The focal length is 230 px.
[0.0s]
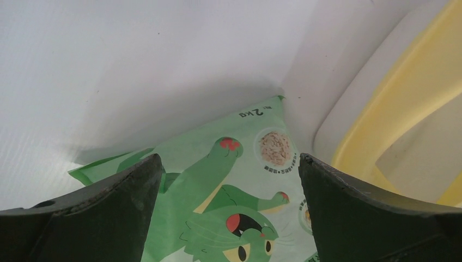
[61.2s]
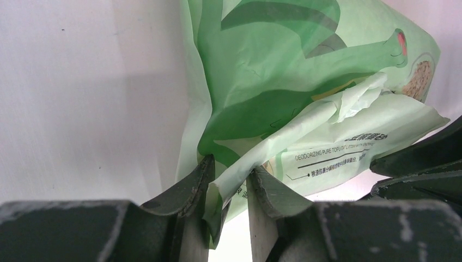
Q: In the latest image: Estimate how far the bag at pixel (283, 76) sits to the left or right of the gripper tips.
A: right: 3.0 centimeters
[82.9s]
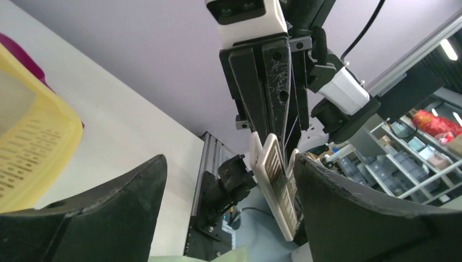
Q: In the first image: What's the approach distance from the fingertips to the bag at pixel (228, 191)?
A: approx. 1.0 centimeters
